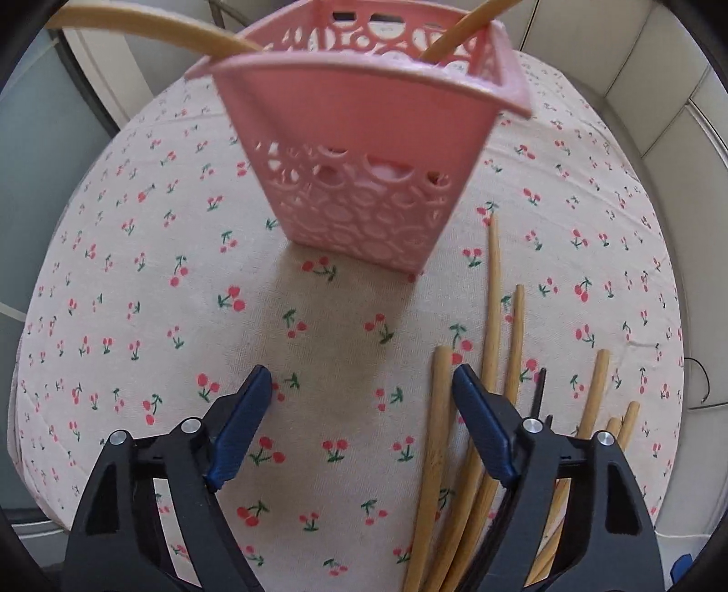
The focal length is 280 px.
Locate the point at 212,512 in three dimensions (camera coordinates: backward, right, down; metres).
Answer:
(-0.043, -0.034, 0.049)

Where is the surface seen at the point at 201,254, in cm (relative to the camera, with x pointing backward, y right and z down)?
(-13.5, -9.0, -2.4)

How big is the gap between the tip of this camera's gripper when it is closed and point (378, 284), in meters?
0.042

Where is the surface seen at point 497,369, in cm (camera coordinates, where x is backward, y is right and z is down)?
(-11.6, 6.1, 3.3)

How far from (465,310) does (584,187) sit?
0.156 meters

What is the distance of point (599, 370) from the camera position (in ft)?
0.374

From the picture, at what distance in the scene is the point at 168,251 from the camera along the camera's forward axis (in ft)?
0.446

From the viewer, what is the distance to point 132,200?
0.151 metres

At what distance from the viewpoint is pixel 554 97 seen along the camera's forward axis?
190mm

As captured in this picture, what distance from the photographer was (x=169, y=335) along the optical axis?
4.77 inches

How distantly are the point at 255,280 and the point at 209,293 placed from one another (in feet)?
0.088

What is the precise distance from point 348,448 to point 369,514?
0.035 m

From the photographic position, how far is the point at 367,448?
0.108 metres

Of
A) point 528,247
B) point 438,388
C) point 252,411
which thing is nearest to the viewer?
point 252,411

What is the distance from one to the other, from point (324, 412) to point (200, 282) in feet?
0.299

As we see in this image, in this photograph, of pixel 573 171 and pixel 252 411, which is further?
pixel 573 171

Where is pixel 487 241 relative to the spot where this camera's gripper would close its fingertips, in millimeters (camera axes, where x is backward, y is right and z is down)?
(-8, 67, -65)

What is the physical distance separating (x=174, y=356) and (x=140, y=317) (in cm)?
3.7

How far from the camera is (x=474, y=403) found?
3.56 inches

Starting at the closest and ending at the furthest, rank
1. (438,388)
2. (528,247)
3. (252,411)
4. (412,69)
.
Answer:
1. (412,69)
2. (252,411)
3. (438,388)
4. (528,247)

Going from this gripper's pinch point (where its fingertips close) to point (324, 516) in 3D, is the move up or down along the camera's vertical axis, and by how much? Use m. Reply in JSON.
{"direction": "down", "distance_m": 0.064}

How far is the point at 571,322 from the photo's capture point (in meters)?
0.124

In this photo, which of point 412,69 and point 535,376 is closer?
point 412,69

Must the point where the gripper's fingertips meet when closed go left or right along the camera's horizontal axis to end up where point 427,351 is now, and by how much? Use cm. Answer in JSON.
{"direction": "right", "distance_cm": 2.8}

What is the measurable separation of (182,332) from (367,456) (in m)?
0.108

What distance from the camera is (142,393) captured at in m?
0.110

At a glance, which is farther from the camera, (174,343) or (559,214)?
(559,214)
